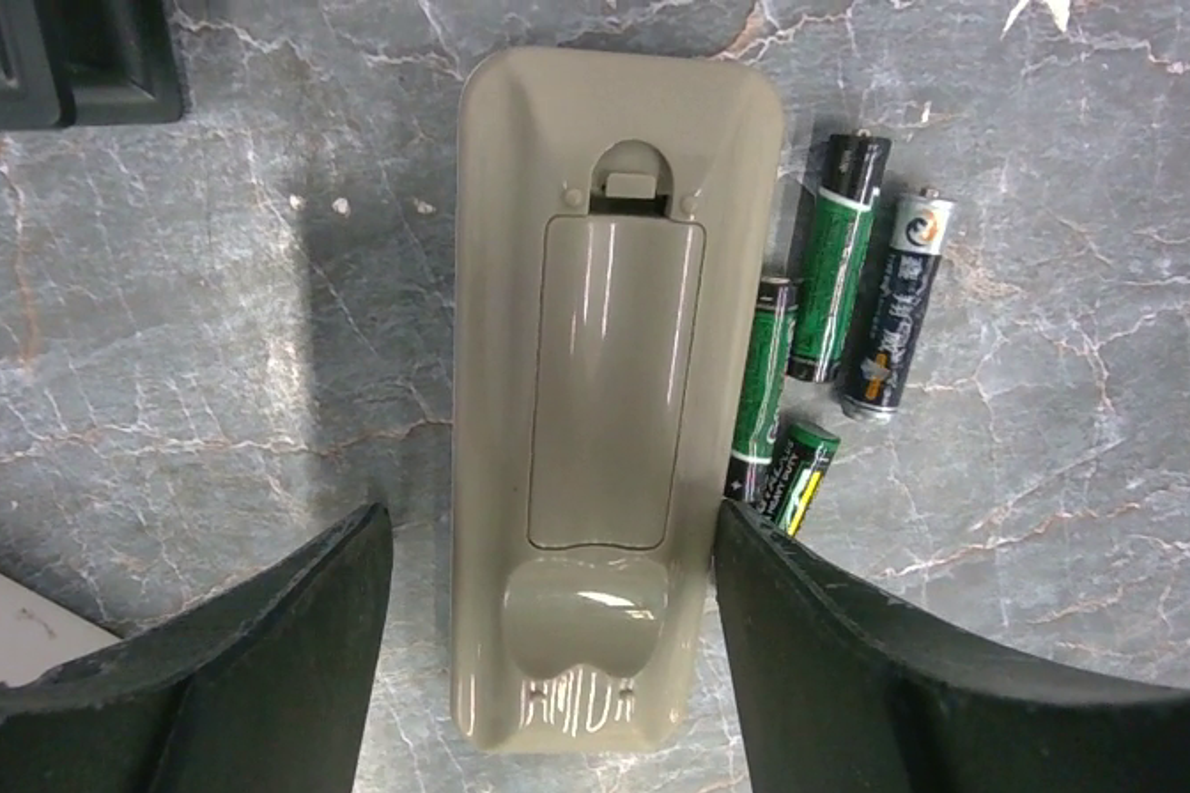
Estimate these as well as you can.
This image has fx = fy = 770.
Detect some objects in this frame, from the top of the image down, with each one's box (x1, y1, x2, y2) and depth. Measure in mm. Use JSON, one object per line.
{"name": "green battery", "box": [788, 131, 891, 382], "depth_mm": 131}
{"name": "black and silver battery", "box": [841, 188, 954, 421], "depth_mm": 141}
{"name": "green battery", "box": [724, 276, 797, 503], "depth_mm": 141}
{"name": "green battery", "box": [753, 421, 839, 536], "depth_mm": 147}

